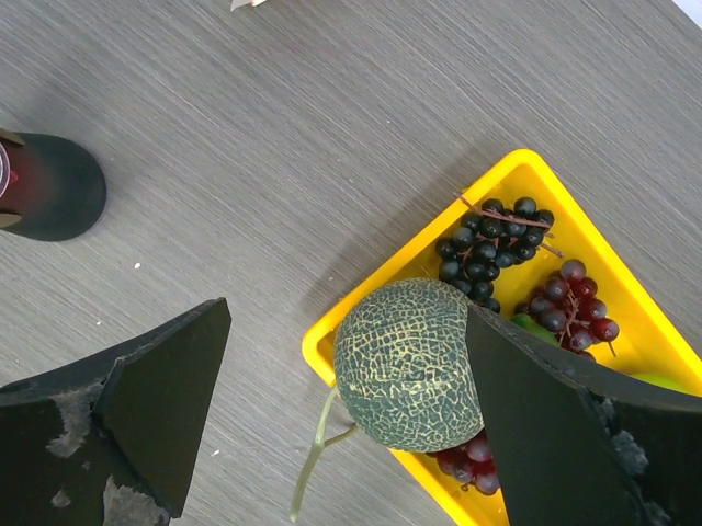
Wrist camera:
Input: The dark cup - right of the hand or not?
Output: No.
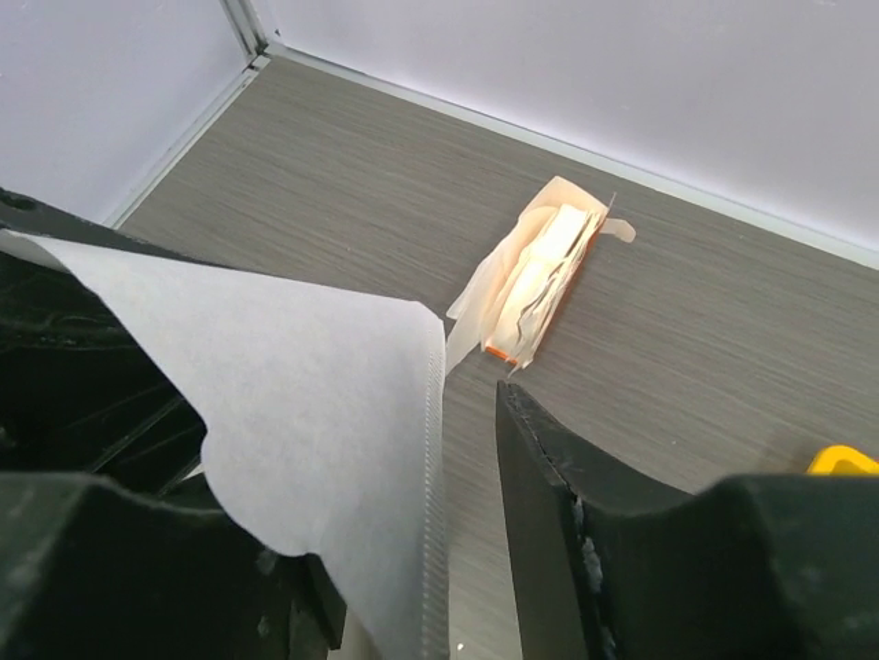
Input: The paper at 504,308 - right of the hand or not?
Output: Yes.
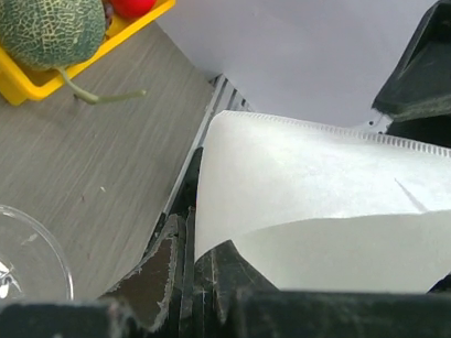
Input: The yellow tray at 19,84 - right of the hand or not?
Output: No.
